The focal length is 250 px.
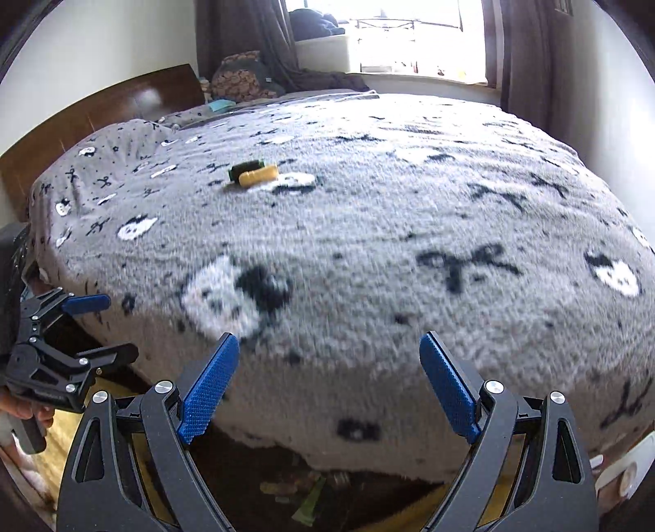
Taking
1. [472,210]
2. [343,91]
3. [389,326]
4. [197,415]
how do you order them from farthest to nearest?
[343,91]
[472,210]
[389,326]
[197,415]

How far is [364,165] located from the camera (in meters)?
0.33

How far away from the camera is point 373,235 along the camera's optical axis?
20.5 centimetres

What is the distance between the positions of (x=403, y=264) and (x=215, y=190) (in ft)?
0.94

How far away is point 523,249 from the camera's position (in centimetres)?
17.1

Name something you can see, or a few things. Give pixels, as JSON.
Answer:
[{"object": "wooden headboard", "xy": [102, 110]}, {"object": "bright window", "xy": [389, 32]}]

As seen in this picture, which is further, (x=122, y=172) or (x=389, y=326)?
(x=122, y=172)

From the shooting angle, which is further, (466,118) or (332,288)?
(466,118)

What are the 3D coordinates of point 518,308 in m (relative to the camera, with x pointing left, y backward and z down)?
(-0.128, -0.131, 0.026)

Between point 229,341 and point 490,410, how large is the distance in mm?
106

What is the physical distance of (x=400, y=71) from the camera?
140.2 cm

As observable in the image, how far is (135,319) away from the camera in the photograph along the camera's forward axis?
192mm

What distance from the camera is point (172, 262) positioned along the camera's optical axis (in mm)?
222

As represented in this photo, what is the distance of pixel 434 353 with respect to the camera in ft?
0.31

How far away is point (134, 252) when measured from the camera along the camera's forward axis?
0.818 feet

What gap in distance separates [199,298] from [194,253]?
63 millimetres

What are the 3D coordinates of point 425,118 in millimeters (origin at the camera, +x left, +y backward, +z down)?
(-253, -527, -386)

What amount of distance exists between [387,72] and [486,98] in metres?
0.71
